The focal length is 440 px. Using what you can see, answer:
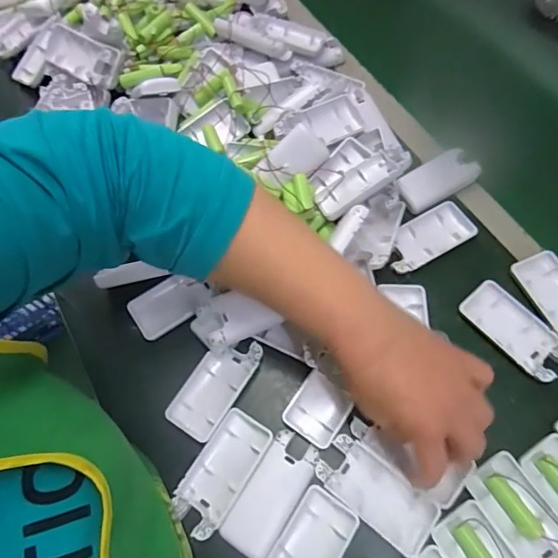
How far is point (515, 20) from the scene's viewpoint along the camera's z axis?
24.45 inches

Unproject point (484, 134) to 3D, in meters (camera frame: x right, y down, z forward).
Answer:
(0.313, -0.221, 0.677)

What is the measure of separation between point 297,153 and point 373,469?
0.966ft

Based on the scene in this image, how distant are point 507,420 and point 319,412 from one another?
0.564 feet

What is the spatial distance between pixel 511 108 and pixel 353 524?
603mm

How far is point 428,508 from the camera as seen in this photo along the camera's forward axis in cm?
34.7

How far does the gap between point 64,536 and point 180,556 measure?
81mm

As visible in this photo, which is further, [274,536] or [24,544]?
[274,536]

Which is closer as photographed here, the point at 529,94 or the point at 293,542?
the point at 293,542

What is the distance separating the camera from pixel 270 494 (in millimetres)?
355

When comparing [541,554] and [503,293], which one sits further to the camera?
[503,293]

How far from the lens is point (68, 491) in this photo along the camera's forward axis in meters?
0.223

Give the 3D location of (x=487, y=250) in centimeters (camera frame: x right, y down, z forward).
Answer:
(20.4, -2.8, 43.6)

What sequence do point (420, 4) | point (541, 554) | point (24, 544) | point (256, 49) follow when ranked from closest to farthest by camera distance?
point (24, 544)
point (541, 554)
point (256, 49)
point (420, 4)

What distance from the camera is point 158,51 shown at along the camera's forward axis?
537mm

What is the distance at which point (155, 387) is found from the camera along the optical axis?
39.9cm

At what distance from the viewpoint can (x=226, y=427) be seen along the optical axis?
0.380 m

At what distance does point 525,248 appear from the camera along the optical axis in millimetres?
468

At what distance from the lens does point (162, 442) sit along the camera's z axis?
0.374 m

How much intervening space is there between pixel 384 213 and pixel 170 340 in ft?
0.819

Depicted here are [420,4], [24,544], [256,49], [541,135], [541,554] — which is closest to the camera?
[24,544]

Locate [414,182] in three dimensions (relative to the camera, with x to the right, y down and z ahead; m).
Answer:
(0.143, -0.102, 0.469)

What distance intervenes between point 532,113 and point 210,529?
0.658 m
